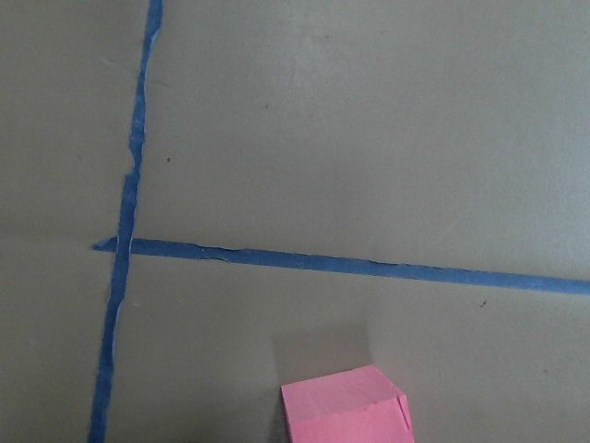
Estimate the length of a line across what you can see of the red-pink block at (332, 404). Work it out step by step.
Physical size ≈ 6.7 cm
Endpoints: (285, 404), (407, 404)
Apparent size = 407 - 285 = 122 px
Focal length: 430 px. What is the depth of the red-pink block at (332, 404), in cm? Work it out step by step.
Distance from the camera = focal length · physical size / apparent size = 430 · 6.7 / 122 = 23.6 cm
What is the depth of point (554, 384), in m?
0.295
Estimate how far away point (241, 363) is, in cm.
27.2
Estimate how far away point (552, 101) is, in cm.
31.0
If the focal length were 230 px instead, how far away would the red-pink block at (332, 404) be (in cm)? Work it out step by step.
Distance from the camera = focal length · physical size / apparent size = 230 · 6.7 / 122 = 12.6 cm
